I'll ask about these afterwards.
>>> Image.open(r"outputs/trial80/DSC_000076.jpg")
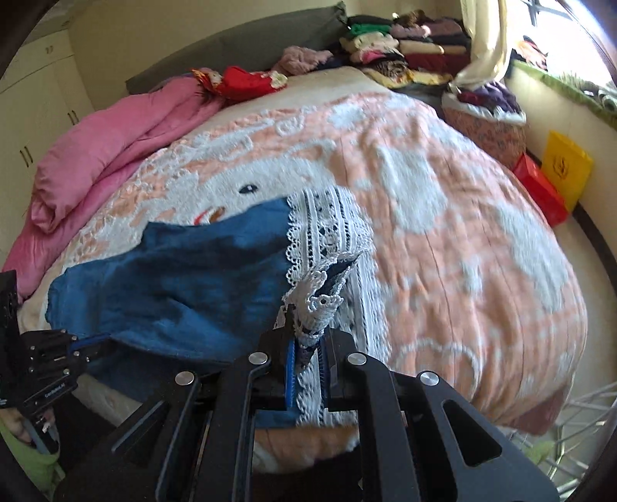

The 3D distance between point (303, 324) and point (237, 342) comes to 9.4 cm.
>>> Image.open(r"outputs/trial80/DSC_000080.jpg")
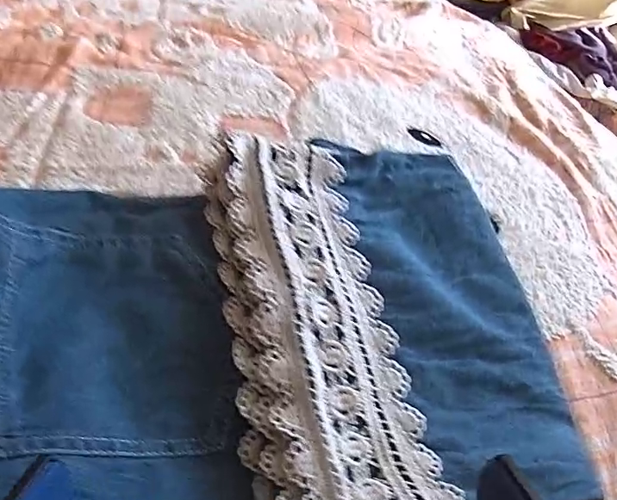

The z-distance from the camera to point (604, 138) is 59.0 cm.
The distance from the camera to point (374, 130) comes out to 40.6 cm.
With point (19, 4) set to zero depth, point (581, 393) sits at -15.1 cm.
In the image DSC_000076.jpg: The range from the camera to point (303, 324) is 9.4 cm.
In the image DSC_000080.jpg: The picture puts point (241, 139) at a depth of 26.1 cm.
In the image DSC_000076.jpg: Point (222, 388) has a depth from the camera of 5.9 cm.
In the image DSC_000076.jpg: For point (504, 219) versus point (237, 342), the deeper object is point (504, 219).
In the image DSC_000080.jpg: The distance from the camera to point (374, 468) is 18.7 cm.
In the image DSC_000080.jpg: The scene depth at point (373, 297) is 24.2 cm.
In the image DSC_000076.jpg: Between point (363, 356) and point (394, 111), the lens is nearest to point (363, 356).
